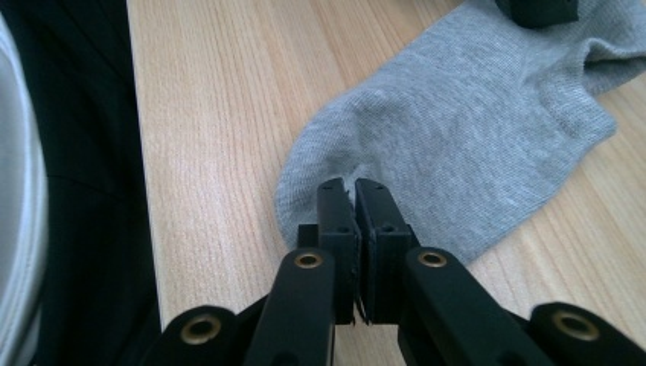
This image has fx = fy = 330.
Operator: What's nearer the camera in this picture, the surface at x=596, y=118 or the surface at x=168, y=32?
Robot: surface at x=596, y=118
Operator: Please tell me the depth of the surface at x=157, y=162 as seen from the camera. (in metres)
Robot: 0.121
Operator: From the surface at x=596, y=118, how far is the surface at x=509, y=308? (in metres)
Robot: 0.066
